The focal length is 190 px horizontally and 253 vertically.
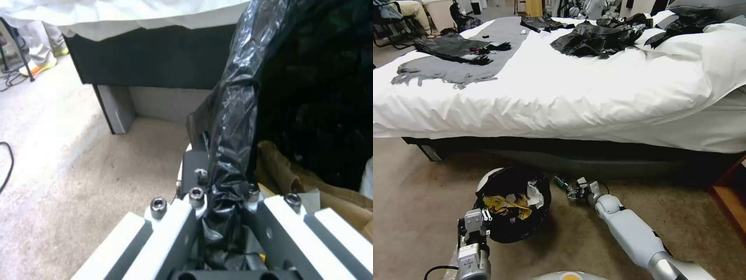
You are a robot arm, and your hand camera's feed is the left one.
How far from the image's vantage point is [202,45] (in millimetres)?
419

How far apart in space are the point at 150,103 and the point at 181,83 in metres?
0.295

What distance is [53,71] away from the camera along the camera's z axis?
1.477 meters

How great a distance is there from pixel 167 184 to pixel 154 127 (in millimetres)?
249

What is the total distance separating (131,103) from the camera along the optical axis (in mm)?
786

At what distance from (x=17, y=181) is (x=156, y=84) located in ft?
2.012

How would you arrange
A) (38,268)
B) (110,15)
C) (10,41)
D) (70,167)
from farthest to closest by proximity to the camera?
(10,41) > (70,167) > (38,268) > (110,15)

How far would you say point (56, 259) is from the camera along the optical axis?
473 millimetres

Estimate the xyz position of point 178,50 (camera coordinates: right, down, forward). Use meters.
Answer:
(-0.013, -0.160, 0.449)

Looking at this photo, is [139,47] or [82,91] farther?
[82,91]

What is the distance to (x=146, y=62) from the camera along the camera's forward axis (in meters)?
0.507

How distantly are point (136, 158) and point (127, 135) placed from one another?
0.442 feet

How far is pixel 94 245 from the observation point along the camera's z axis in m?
0.479

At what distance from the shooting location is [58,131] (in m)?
0.889

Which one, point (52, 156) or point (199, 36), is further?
point (52, 156)

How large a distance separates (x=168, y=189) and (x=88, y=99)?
2.444ft

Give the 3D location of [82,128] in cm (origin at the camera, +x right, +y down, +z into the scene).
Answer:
(-46.4, -4.4, 86.4)

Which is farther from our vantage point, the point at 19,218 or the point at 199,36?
the point at 19,218

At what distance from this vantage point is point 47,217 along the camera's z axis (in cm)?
56.6

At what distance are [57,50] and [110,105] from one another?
1.364 m

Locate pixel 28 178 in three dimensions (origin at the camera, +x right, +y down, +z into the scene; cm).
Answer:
(-57.7, 10.3, 70.6)

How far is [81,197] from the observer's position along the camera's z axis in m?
0.593

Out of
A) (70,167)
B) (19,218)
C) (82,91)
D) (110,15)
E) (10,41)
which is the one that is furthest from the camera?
(10,41)
